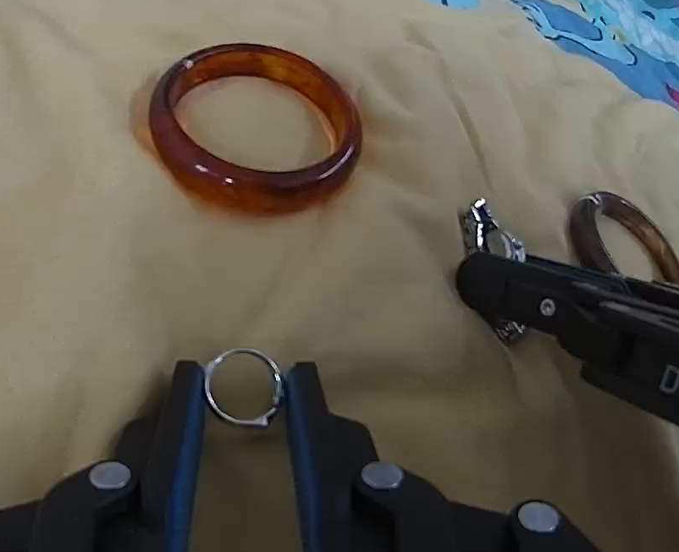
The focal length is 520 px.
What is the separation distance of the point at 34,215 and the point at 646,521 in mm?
208

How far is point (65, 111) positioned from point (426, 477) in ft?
0.491

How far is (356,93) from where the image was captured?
196 mm

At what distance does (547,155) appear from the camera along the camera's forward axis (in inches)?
9.06

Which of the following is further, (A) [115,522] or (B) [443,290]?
(B) [443,290]

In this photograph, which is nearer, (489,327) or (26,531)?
(26,531)

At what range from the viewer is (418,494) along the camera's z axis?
0.078 metres

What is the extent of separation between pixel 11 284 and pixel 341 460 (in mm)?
83

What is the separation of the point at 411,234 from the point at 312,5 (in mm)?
137

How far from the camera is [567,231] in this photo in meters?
0.205

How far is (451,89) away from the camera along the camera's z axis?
0.743 feet

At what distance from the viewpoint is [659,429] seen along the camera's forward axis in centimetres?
16.3

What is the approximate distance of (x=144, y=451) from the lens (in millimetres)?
85

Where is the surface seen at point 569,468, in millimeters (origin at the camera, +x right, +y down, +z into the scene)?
(71, 58, 138)

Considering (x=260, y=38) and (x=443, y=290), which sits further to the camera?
(x=260, y=38)

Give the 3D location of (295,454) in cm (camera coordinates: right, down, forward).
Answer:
(-0.7, 3.2, 9.0)

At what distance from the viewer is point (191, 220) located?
139 mm
